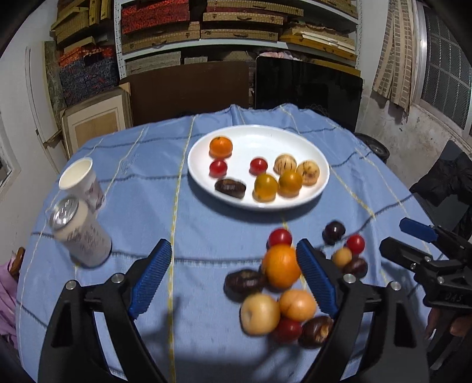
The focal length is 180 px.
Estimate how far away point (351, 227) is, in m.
0.242
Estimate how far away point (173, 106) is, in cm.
108.9
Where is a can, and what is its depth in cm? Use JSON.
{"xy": [92, 247], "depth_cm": 17.1}
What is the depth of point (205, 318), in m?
0.159
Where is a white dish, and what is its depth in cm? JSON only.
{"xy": [253, 141], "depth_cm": 39.6}
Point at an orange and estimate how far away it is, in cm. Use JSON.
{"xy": [220, 145], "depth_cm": 33.3}
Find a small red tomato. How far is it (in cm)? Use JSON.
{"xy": [218, 168], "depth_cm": 29.8}
